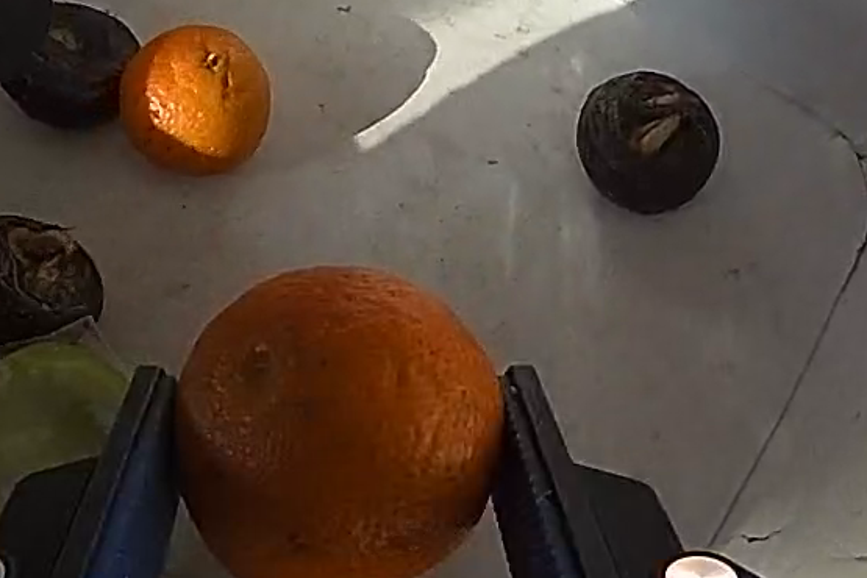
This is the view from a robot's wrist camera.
A crop window is centered on the dark fruit at pixel (645, 141). To re-center it on the orange at pixel (342, 408), which way should it slide, right or left? left
Making a collage where they overlap and the real depth order is kept, which of the dark fruit at pixel (645, 141) or the orange at pixel (342, 408) goes in front? the orange
If the dark fruit at pixel (645, 141) should be pushed toward the orange at pixel (342, 408), do the fingers go on its right or left side in the camera image? right
With only the camera's flash lighting them and equally reflective surfaces, which should I tell someone will look brighter, the dark fruit at pixel (645, 141) or the orange at pixel (342, 408)? the orange
